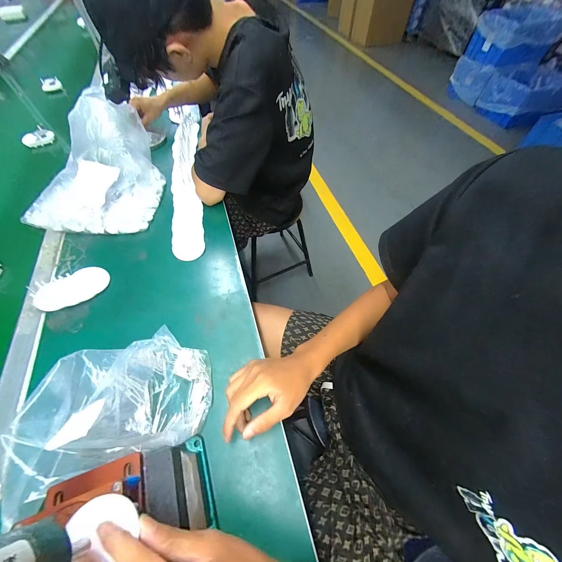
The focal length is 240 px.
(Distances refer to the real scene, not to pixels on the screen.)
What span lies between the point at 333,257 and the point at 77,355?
49.38 inches

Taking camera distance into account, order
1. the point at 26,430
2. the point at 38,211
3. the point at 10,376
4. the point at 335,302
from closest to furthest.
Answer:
the point at 26,430
the point at 10,376
the point at 38,211
the point at 335,302

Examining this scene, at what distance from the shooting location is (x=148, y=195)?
56.6 cm

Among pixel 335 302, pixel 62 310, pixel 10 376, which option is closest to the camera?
pixel 10 376

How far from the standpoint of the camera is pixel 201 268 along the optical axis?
18.82 inches

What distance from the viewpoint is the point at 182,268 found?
47.7cm

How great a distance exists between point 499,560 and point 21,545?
339mm

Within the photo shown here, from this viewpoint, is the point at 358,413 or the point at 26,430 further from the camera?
the point at 358,413

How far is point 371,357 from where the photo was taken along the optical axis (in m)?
0.379

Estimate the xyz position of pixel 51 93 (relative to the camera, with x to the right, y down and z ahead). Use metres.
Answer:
(-0.895, -0.730, 0.940)

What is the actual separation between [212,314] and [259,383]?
0.173 m

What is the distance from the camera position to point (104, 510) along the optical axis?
20.3 cm

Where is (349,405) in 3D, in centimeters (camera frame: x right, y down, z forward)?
(13.2, 23.9, 46.4)

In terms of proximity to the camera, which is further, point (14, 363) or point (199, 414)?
point (14, 363)

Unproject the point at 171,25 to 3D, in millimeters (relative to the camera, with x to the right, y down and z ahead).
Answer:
(-202, -470, 444)

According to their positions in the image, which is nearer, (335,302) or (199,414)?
(199,414)

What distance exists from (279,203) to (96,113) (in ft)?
1.660

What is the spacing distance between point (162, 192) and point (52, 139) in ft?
1.491

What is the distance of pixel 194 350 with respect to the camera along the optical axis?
14.63 inches

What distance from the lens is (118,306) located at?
1.428 feet

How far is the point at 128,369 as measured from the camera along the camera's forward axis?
36.5 cm

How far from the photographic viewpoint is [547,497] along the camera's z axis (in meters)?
0.161

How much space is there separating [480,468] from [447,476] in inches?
1.97
